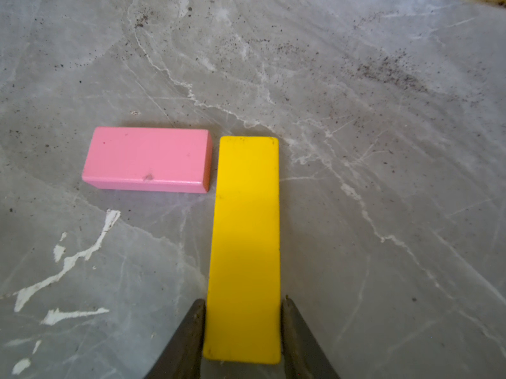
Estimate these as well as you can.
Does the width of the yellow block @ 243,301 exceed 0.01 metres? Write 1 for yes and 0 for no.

1

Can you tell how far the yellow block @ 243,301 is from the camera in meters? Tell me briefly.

It's roughly 0.087 metres from the lens.

